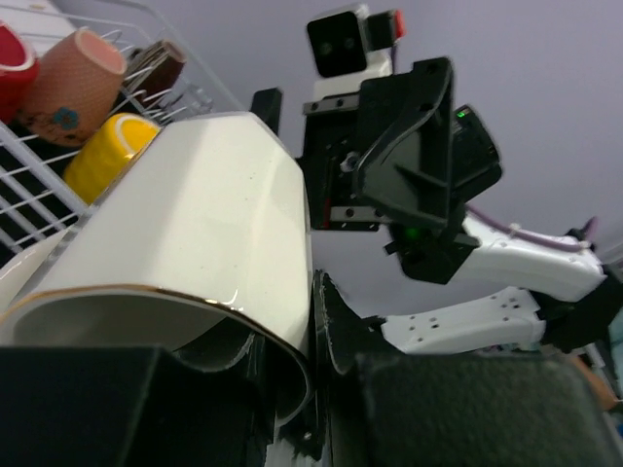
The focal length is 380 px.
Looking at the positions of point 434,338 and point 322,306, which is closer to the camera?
point 322,306

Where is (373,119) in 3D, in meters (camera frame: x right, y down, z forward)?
(0.035, -0.074, 0.240)

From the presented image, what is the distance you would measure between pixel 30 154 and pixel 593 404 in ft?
1.067

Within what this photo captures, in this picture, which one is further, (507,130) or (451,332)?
(507,130)

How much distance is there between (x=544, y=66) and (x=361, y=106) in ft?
1.688

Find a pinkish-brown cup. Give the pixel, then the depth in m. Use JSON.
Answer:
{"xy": [68, 83], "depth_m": 0.359}

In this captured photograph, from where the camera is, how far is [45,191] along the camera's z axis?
14.64 inches

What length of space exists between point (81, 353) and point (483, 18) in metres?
0.699

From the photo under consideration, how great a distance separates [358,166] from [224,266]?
0.085 meters

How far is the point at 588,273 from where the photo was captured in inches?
15.83

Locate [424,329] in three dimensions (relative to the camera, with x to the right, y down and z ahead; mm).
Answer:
(139, 120, 489)

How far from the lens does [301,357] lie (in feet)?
0.328

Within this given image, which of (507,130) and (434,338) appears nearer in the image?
(434,338)

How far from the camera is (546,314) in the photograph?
0.448m

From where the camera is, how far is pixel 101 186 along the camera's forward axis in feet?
1.202

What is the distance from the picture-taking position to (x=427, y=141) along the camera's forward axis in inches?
8.46

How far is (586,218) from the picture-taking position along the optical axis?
68.5 cm

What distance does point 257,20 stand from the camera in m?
0.648
